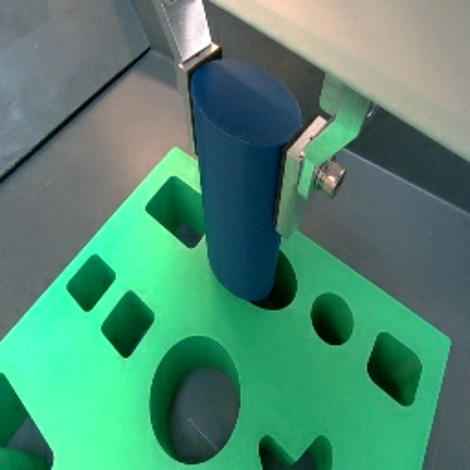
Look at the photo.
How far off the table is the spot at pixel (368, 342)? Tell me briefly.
Its height is 5.0 centimetres.
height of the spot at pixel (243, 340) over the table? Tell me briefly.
It's 4.9 centimetres up.
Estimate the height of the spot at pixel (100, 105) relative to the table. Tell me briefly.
It's 0.0 centimetres up.
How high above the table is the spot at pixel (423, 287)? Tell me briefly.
It's 0.0 centimetres up.
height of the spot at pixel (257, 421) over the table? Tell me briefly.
Its height is 5.0 centimetres.
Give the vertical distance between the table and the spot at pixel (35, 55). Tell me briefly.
Its height is 4.8 centimetres.
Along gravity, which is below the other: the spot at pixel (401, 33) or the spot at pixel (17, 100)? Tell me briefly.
It's the spot at pixel (17, 100).
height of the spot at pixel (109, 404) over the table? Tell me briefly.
It's 5.0 centimetres up.
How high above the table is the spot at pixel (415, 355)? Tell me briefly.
It's 4.9 centimetres up.
